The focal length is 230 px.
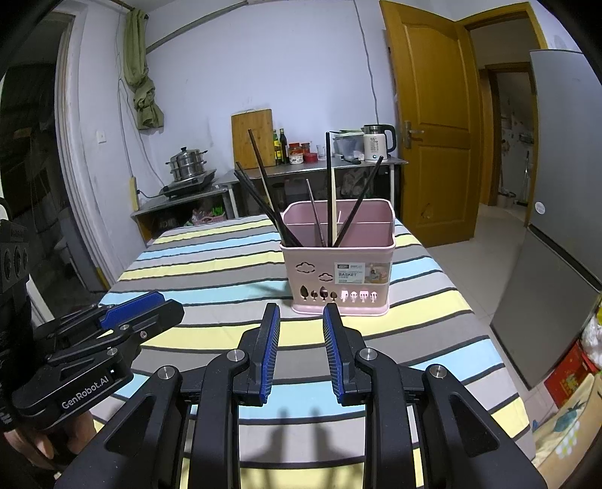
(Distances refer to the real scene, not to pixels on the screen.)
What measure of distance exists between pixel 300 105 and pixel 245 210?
2.913 feet

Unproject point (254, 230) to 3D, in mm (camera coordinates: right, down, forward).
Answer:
(-124, -62, 634)

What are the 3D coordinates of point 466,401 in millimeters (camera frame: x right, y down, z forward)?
(53, 47, 47)

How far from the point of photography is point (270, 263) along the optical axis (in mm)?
467

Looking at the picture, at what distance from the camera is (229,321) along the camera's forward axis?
33.8 centimetres

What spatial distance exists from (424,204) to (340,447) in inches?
67.00

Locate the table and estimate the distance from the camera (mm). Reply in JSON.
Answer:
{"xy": [211, 263], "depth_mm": 499}

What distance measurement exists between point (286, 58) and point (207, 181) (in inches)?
43.67

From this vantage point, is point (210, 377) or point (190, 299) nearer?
point (210, 377)

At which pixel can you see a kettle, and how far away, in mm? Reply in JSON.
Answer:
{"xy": [376, 141], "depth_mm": 1201}

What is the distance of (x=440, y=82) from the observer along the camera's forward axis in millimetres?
1051

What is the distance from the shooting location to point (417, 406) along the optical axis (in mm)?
62

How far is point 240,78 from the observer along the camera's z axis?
1.33 m

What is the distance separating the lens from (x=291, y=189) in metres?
1.65

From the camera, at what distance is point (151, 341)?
30.5 centimetres

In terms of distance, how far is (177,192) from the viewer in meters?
1.30

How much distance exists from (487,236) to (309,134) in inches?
75.69

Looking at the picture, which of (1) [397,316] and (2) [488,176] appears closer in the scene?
(1) [397,316]

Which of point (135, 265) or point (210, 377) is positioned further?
point (135, 265)

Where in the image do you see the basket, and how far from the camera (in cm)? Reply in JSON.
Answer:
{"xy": [339, 260], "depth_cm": 28.1}

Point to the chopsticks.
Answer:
[331,188]
